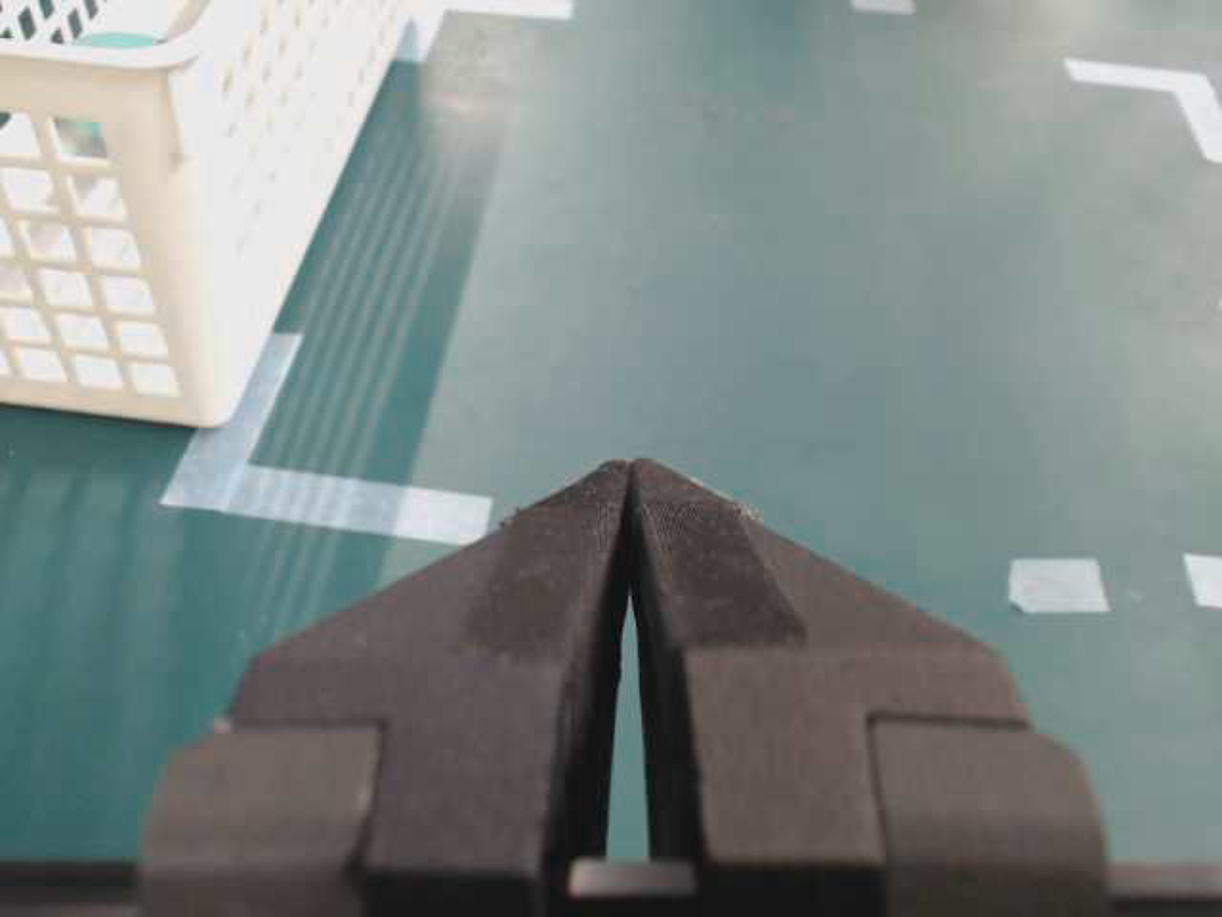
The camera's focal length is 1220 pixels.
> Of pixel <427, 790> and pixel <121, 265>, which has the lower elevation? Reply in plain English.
It's pixel <121, 265>.
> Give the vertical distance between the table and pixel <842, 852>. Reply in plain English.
Its height is 202 millimeters.
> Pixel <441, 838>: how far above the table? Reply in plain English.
Its height is 201 millimeters.
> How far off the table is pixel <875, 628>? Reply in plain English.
It's 194 millimeters up.
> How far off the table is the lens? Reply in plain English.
It's 254 millimeters up.
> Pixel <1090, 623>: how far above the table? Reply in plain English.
Its height is 0 millimeters.
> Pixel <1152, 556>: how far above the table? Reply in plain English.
It's 0 millimeters up.
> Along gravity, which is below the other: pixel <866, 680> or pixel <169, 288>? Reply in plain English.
Pixel <169, 288> is lower.
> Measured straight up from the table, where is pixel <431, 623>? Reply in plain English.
Its height is 191 millimeters.
